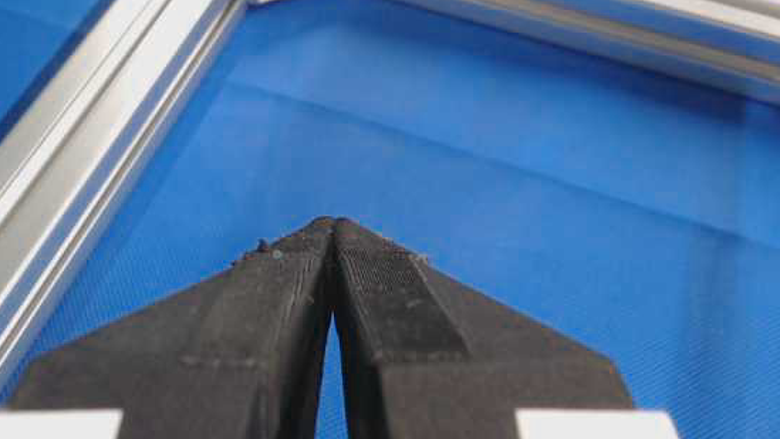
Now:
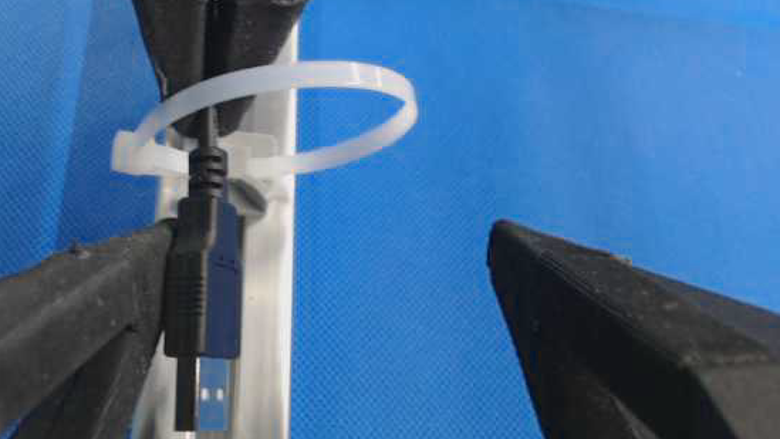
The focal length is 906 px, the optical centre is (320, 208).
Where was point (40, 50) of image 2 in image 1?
[778, 353]
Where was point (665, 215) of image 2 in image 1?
out of view
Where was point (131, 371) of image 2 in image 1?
on the gripper
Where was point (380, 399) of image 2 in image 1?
out of view
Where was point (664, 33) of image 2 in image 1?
out of view
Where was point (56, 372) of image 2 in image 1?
on the gripper
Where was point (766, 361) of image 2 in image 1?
on the gripper
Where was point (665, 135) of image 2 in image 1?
out of view
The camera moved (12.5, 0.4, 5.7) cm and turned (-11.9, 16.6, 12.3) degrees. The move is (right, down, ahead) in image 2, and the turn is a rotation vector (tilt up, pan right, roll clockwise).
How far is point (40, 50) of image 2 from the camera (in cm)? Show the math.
Match in image 1: (778, 353)
Lens distortion: small
Without the rotation = (778, 353) rotated by (11.9, -16.6, -12.3) degrees = (483, 95)
Disparity in x = 483 − 40 = 443 px
Pixels from centre = 483 − 320 = 163 px
Depth = (focal length × move right − pixels from centre × move ahead) ÷ disparity = (906 × 12.5 − 163 × 5.7) ÷ 443 = (11325 − 929.1) ÷ 443 = 10395.9 ÷ 443 = 23.5 cm
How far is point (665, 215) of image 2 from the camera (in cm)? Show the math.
Match in image 1: out of view, so can't triangulate
Estimated depth ≈ 24.8 cm
